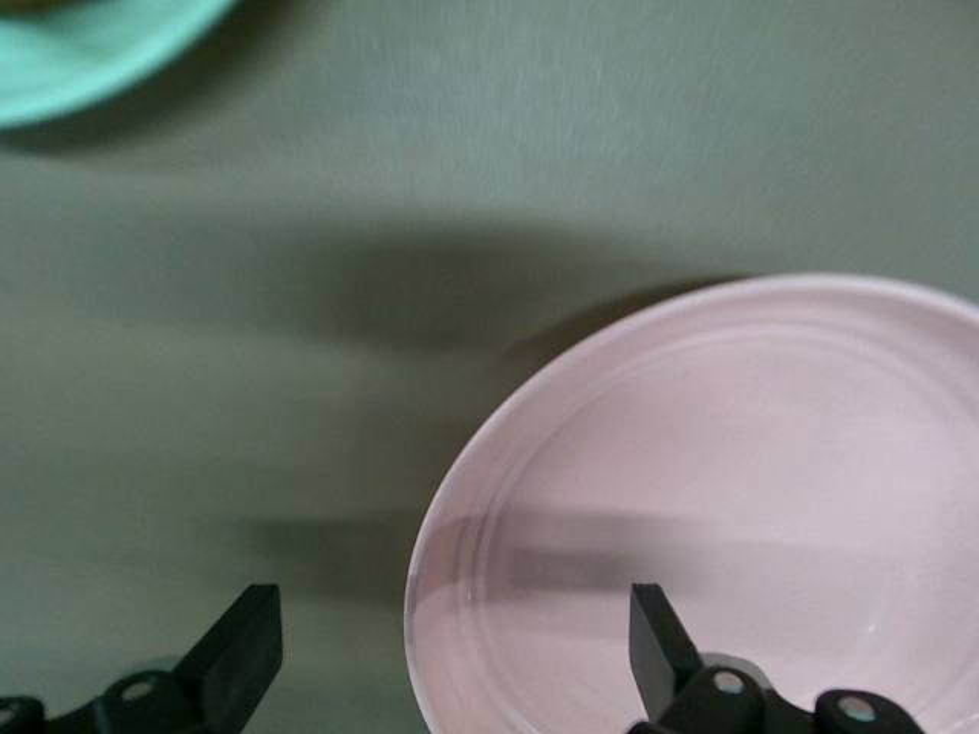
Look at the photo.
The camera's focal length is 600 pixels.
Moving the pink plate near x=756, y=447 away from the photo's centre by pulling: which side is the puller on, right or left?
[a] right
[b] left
a

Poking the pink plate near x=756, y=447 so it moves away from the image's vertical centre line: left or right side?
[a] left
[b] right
a

